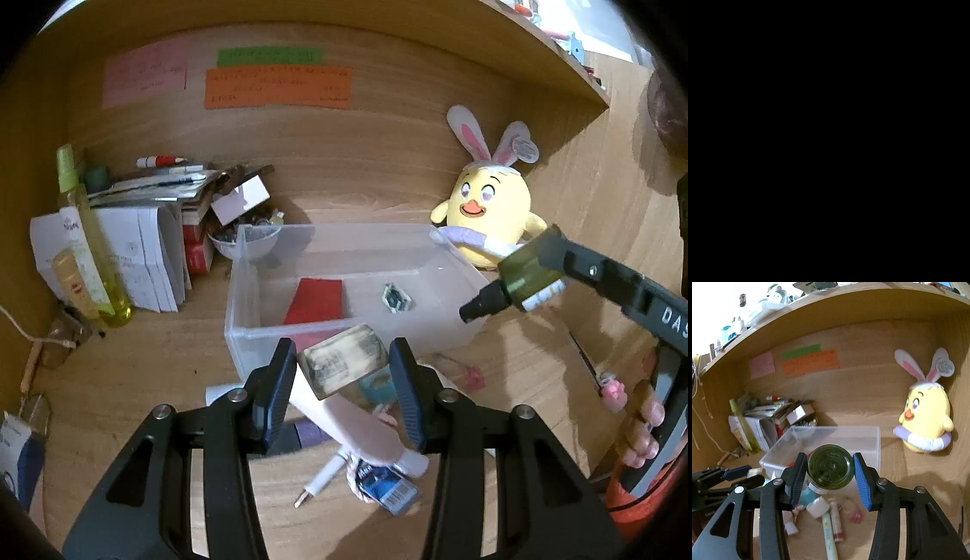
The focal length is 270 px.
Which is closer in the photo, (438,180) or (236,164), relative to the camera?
(236,164)

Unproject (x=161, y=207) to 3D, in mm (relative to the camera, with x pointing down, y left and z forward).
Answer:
(-70, 178, 206)

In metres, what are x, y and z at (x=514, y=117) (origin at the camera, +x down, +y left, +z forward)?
(-0.310, -0.324, 0.358)

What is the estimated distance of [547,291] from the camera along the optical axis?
125 millimetres

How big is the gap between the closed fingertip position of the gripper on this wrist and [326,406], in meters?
0.075

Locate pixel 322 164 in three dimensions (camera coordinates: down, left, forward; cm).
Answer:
(-17.5, 3.3, 37.7)

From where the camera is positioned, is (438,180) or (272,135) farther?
(438,180)

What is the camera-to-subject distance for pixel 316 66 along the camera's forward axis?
0.279m

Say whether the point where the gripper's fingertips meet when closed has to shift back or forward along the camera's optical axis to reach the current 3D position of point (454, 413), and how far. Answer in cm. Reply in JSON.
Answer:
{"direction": "back", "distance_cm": 6.3}

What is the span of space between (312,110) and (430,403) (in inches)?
14.96

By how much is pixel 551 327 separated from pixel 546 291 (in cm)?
28.7

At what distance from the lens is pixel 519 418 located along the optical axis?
2.40 inches

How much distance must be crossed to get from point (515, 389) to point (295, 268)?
12.20 inches

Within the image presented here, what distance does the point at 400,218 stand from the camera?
0.473m

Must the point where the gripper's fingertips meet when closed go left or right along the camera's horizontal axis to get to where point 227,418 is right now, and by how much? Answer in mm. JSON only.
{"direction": "left", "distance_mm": 34}

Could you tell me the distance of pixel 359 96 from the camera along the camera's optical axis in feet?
1.056

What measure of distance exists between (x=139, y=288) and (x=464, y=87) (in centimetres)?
56.6

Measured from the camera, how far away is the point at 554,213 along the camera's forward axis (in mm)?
328

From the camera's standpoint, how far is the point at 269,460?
0.546 ft

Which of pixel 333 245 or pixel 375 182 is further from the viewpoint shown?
pixel 375 182

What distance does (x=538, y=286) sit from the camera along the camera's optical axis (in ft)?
0.415

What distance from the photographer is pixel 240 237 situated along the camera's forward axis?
10.52 inches

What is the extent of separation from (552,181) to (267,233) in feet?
1.486

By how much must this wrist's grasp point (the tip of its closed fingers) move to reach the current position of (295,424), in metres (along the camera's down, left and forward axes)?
(0.075, 0.036, 0.045)

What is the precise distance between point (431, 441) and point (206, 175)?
0.303 meters
